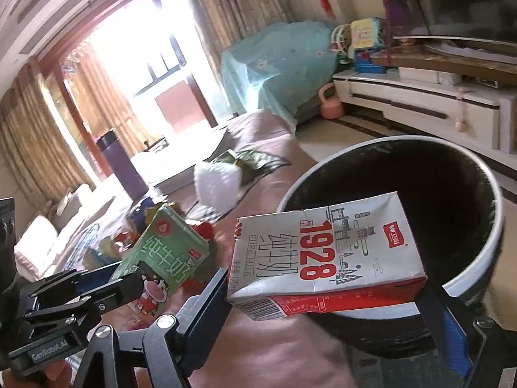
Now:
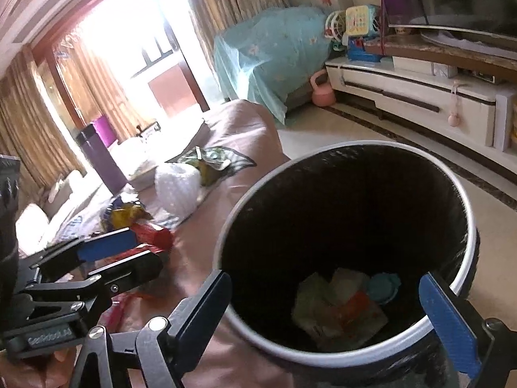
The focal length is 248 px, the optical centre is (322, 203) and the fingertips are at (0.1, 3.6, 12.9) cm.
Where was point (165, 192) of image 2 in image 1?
[206, 188]
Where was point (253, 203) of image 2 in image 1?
[300, 192]
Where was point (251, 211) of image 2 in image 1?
[299, 199]
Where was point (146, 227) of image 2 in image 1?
[184, 222]
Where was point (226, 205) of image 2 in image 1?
[271, 198]
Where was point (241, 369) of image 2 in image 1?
[304, 342]
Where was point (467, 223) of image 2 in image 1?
[495, 201]
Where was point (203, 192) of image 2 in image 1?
[242, 190]
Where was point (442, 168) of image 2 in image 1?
[469, 156]
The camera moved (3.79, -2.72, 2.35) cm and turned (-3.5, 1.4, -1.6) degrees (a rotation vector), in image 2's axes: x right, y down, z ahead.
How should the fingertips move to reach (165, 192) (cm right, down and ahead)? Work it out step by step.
In image 1: (206, 188)
Lens distortion: too large to triangulate
Depth by eye ≈ 25.7 cm
Right of the camera ≈ -19.1 cm
Down from the camera ≈ -1.4 cm
Offset = (right, down, depth) - fingertips = (-19.1, -1.4, 25.7) - (0.1, 3.6, 12.9) = (-19.2, -5.0, 12.8) cm
Is that point where the fingertips would close? no
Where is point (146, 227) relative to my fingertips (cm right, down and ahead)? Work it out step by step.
In image 1: (184, 222)
Lens distortion: too large to triangulate
Depth by eye ≈ 25.0 cm
Right of the camera ≈ -22.0 cm
Down from the camera ≈ 2.9 cm
Offset = (right, down, depth) - fingertips = (-22.0, 2.9, 25.0) - (0.1, 3.6, 12.9) = (-22.1, -0.7, 12.1) cm
Is that point where the fingertips would close? no
